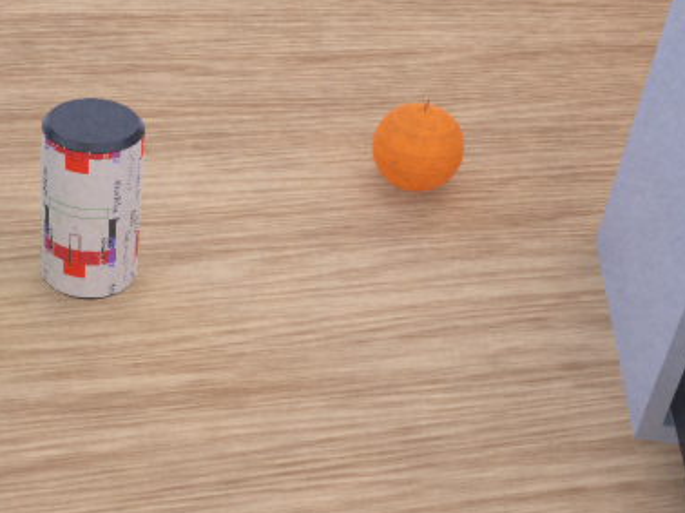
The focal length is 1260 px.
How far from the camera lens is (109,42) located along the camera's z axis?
45.45 inches

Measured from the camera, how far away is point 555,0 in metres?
1.372

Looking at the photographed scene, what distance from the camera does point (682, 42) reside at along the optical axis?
84.3cm

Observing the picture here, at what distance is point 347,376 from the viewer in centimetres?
81.7

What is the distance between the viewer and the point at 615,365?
86.8 centimetres

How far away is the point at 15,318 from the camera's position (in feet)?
2.671

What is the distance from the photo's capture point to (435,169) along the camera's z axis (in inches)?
38.54
